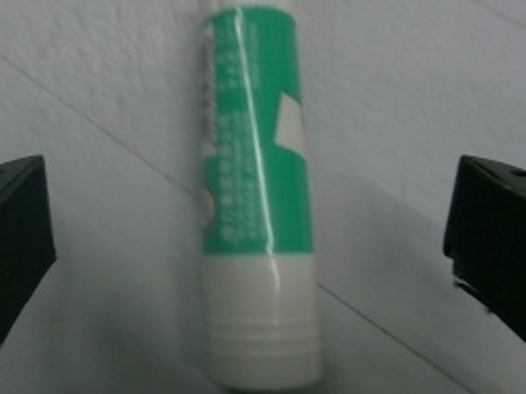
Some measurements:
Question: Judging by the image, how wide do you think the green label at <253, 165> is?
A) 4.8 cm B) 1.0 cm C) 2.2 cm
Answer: C

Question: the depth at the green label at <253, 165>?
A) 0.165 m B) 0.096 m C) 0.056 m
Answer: B

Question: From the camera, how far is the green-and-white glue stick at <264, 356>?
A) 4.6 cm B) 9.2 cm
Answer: B

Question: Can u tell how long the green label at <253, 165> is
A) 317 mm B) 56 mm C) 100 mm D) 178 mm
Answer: B

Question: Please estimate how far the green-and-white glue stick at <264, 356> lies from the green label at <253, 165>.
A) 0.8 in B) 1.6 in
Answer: B

